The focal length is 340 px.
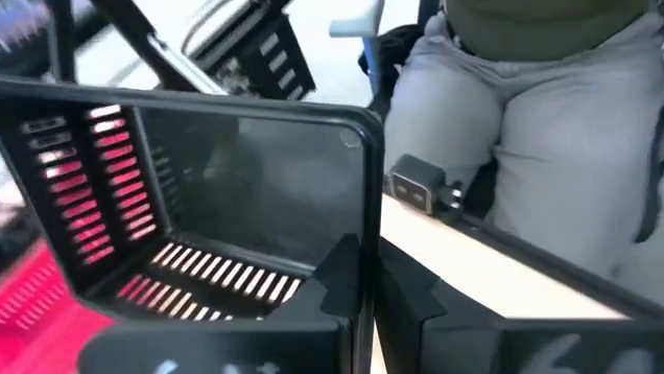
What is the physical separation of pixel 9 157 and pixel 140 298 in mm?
79

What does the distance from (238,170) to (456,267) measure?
0.22 m

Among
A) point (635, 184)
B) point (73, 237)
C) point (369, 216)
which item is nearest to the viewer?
point (369, 216)

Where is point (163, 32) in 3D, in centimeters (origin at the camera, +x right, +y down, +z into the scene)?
(-23.8, -21.8, 47.7)

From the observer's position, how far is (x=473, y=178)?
1.947 feet

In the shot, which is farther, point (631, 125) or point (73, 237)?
point (631, 125)

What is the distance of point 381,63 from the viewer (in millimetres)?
727

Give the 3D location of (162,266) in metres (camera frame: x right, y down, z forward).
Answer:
(-0.088, 0.041, 0.174)

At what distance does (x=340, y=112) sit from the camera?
0.08 meters

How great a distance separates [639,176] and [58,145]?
0.64 meters

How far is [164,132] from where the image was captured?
166mm

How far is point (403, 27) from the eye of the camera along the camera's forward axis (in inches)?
28.67

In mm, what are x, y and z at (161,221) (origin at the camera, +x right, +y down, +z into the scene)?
(-96, 20, 190)

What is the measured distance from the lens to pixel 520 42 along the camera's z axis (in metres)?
0.51

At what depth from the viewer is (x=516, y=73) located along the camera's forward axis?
1.808 feet

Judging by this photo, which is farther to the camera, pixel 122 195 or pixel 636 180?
pixel 636 180

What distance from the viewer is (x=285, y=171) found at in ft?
0.48

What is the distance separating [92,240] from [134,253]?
0.02 metres

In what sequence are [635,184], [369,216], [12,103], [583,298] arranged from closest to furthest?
[369,216] < [12,103] < [583,298] < [635,184]

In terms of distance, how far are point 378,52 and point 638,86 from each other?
1.425 feet

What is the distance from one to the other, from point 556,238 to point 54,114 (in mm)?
552

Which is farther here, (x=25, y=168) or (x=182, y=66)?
(x=182, y=66)

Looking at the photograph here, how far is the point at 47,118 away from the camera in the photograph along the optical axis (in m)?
0.14
